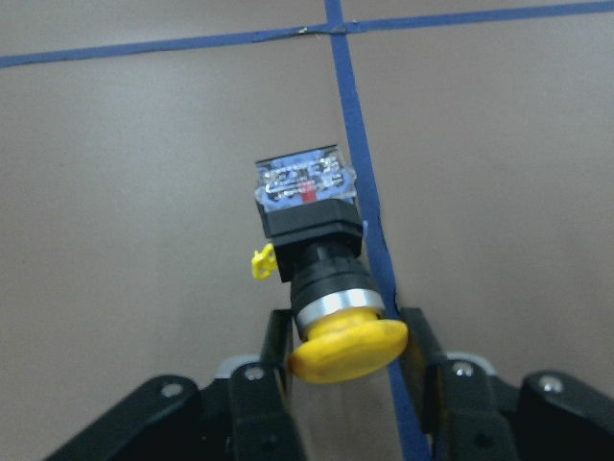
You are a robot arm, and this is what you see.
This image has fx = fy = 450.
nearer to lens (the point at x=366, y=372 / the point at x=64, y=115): the point at x=366, y=372
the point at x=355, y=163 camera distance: 206 mm
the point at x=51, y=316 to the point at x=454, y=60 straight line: 225 mm
